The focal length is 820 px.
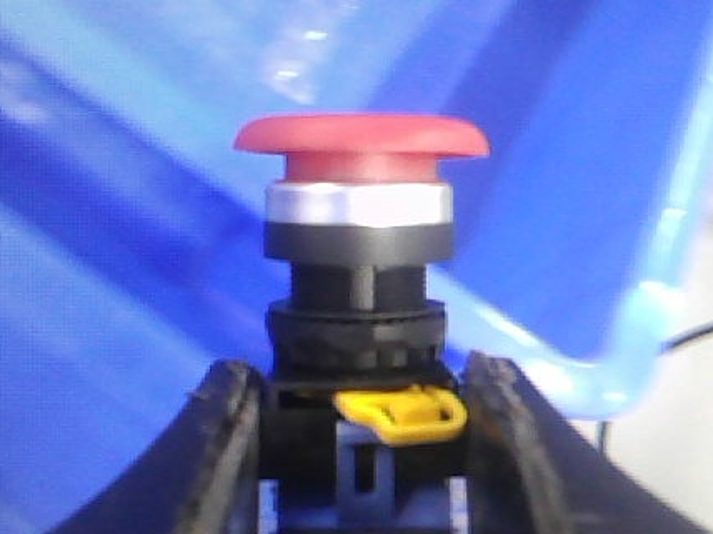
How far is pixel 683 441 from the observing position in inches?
60.42

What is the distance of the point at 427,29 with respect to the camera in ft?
1.564

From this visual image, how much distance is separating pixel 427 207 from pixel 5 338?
11.0 centimetres

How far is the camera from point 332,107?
0.426 metres

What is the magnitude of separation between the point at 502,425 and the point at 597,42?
396 millimetres

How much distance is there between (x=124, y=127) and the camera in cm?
18.8

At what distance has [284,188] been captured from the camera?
116mm

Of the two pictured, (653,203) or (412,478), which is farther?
(653,203)

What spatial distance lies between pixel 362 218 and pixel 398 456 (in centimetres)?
3.3

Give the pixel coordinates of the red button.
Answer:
(362, 158)

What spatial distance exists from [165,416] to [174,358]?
0.015m

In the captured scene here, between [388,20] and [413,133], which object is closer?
[413,133]

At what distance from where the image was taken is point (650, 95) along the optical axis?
31.1cm

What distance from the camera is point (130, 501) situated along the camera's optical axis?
8.2 centimetres

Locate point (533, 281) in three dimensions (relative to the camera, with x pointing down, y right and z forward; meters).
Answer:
(0.005, 0.063, 0.291)

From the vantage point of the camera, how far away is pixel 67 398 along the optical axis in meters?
0.190

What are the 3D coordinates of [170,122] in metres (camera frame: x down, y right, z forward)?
(-0.034, -0.044, 0.191)
